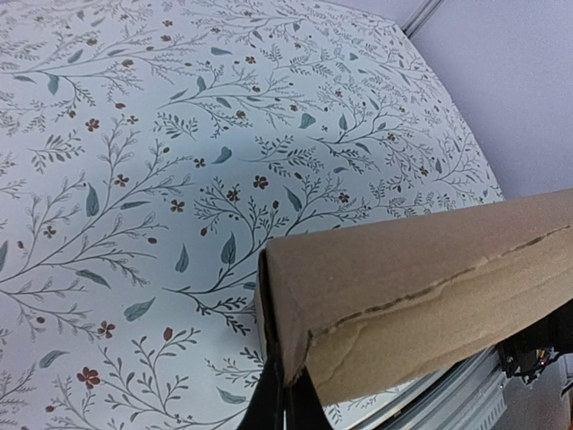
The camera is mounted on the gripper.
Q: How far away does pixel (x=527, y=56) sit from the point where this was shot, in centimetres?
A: 46.4 centimetres.
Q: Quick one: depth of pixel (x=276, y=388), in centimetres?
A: 7.0 centimetres.
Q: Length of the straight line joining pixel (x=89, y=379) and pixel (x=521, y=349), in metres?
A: 0.603 metres.
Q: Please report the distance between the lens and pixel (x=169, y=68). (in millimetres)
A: 344 millimetres.
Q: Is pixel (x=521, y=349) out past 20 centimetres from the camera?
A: Yes.
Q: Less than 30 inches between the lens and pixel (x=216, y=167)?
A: Yes.
